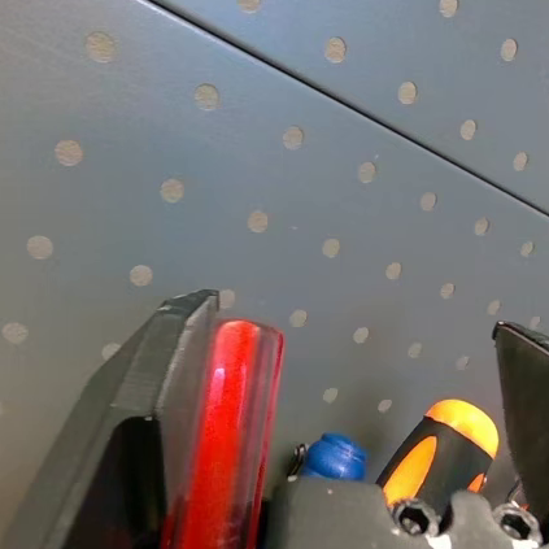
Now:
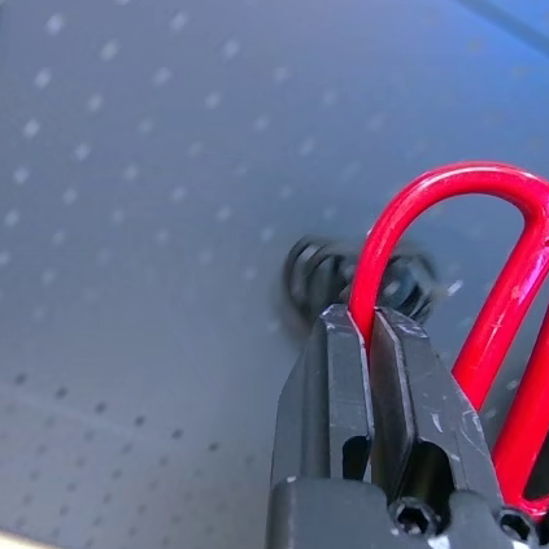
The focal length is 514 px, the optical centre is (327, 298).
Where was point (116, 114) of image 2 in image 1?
out of view
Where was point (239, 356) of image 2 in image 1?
out of view
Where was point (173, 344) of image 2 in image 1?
out of view
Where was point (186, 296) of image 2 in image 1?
out of view
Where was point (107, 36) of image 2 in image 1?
out of view
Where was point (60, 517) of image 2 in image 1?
out of view
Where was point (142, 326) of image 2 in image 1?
out of view
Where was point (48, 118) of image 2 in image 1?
out of view
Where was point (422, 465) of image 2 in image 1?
on the gripper
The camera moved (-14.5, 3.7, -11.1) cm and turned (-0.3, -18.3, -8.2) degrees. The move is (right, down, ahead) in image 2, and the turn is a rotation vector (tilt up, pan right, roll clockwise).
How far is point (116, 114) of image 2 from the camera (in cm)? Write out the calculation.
Same point in image 1: out of view, so can't triangulate
Depth ≈ 23.6 cm
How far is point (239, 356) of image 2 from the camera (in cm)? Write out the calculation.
Same point in image 1: out of view, so can't triangulate
Depth ≈ 29.2 cm
